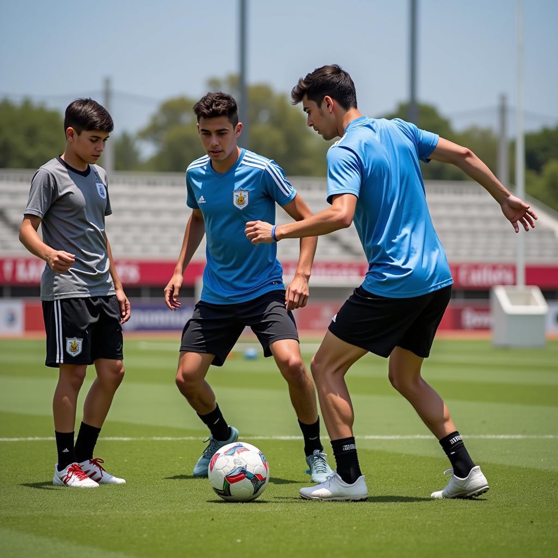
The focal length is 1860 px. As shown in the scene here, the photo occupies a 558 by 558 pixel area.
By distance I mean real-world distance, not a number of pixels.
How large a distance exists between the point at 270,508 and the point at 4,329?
168 feet

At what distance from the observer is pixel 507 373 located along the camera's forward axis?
2947 centimetres

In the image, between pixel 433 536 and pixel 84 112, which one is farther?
pixel 84 112

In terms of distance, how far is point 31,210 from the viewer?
10.5 m

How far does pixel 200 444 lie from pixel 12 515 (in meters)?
5.75

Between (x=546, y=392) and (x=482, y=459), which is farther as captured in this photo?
(x=546, y=392)

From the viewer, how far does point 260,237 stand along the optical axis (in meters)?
8.87

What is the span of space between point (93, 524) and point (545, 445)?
639cm

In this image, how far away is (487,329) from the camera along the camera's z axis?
67.1 meters

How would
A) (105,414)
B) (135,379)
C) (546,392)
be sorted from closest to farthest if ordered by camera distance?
(105,414), (546,392), (135,379)

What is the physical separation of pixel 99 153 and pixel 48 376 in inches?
708

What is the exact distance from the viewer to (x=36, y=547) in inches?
284

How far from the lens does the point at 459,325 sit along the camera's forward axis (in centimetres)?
6631

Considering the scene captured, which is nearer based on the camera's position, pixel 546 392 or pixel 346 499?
pixel 346 499

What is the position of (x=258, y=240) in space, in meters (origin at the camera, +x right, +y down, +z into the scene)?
(-0.10, -0.18, 8.90)

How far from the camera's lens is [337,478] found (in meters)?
9.34

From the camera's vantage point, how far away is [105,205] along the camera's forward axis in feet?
37.2

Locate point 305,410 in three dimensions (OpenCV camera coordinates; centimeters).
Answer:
(16, 78, 1107)

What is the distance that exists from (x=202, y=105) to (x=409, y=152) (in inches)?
69.7

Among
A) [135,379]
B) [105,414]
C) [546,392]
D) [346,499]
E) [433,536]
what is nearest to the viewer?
[433,536]

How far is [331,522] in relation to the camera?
817 centimetres

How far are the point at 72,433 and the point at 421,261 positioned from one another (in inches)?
106

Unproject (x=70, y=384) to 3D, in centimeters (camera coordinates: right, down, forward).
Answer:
(-121, 61, 1077)
